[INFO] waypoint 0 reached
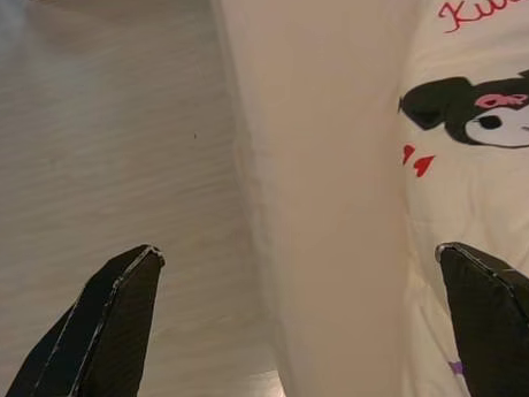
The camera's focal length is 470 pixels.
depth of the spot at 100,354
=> Approximately 7.4 cm.
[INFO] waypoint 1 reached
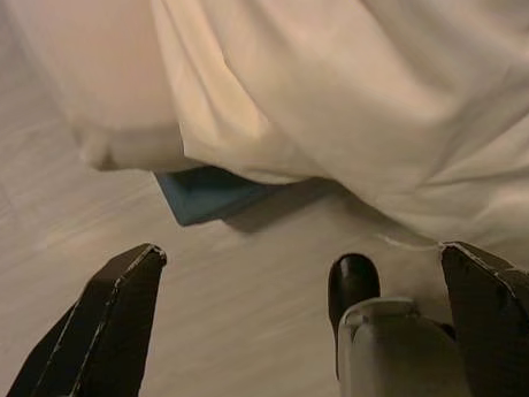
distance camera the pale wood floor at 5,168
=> Approximately 79.7 cm.
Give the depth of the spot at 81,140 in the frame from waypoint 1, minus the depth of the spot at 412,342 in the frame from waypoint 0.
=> -6.3 cm.
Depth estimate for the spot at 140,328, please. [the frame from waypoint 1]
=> Approximately 9.2 cm.
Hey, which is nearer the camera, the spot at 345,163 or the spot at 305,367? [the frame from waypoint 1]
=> The spot at 345,163.
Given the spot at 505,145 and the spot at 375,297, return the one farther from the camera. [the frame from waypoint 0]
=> The spot at 375,297.
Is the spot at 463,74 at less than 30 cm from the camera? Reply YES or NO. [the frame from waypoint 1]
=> YES.
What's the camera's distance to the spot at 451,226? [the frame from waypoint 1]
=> Approximately 20.6 cm.
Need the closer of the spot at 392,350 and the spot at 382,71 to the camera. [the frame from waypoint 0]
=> The spot at 392,350.
